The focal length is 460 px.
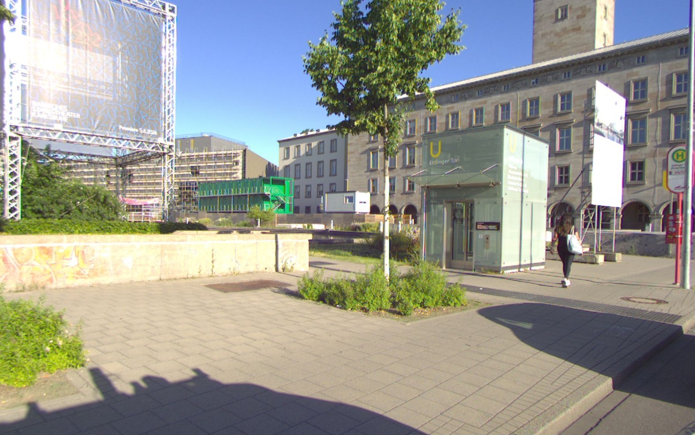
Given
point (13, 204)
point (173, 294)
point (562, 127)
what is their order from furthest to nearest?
point (562, 127) → point (13, 204) → point (173, 294)

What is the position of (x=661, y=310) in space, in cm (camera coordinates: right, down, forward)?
(531, 153, 826)

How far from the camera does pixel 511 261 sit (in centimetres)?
1403

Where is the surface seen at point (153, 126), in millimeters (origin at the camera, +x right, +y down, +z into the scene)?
(-6815, -3080, 15542)

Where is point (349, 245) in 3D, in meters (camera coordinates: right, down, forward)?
(0.06, 1.26, 20.95)

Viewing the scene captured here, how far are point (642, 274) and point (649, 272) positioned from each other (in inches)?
47.0

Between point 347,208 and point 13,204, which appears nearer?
point 13,204

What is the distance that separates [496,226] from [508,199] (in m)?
0.82

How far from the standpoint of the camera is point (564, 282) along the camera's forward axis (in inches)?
460

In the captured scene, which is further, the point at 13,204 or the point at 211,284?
the point at 13,204

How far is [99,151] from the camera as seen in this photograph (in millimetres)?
19004

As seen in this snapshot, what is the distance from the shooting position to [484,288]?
10094 millimetres

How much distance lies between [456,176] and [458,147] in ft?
3.34

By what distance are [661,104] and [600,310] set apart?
51.6m

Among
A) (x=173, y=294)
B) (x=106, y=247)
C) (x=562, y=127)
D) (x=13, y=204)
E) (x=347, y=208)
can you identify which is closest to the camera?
(x=173, y=294)

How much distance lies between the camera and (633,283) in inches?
475

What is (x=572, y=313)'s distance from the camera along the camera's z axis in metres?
7.73

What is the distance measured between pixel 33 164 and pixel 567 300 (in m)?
15.3

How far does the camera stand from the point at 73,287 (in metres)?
7.68

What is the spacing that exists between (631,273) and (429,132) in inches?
298

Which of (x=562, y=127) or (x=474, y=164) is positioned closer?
(x=474, y=164)

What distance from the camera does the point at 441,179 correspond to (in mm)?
14864

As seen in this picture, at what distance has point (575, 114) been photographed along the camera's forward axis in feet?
181
